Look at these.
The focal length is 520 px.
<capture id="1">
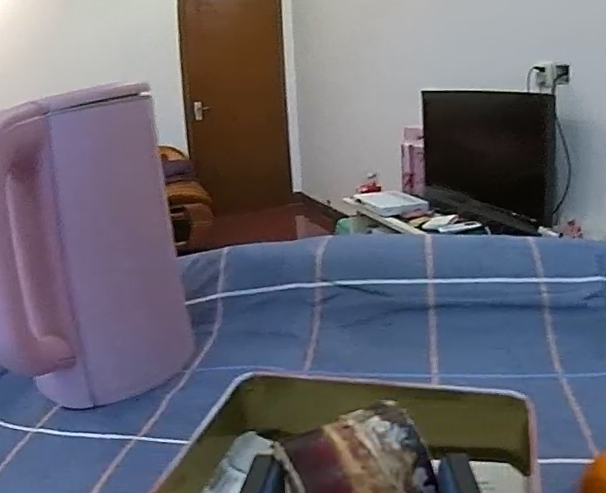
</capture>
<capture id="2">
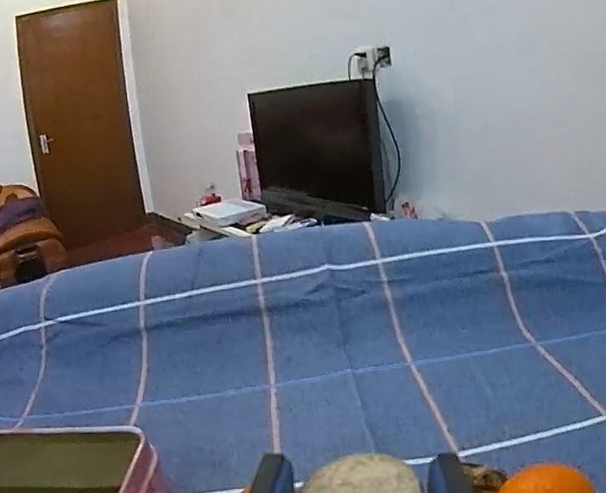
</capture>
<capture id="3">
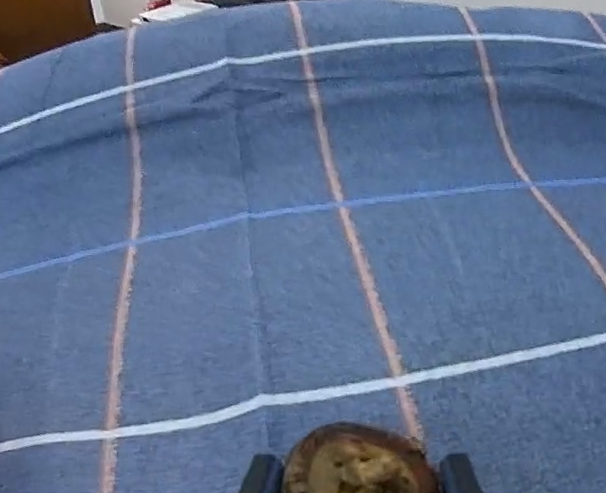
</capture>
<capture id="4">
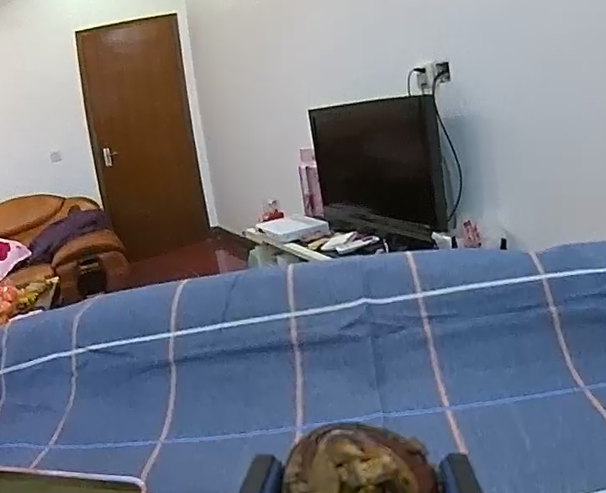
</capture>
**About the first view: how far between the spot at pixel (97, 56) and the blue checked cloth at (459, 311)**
4.14m

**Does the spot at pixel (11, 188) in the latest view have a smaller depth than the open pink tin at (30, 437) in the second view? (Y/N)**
N

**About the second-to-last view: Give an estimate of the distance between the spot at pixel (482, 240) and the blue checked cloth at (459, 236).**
0.01m

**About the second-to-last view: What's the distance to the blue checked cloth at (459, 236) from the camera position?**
0.19m

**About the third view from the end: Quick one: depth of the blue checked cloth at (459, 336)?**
0.33m

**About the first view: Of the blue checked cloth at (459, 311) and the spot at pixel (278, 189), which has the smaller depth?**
The blue checked cloth at (459, 311)

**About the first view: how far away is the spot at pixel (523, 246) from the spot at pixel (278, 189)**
4.14m

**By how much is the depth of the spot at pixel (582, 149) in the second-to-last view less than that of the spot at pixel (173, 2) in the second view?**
2.80m

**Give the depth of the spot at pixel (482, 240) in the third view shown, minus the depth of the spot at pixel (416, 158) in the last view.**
-1.41m

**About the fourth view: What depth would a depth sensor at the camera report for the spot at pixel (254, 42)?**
2.93m

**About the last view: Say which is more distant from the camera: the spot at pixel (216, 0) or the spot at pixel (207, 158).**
The spot at pixel (207, 158)

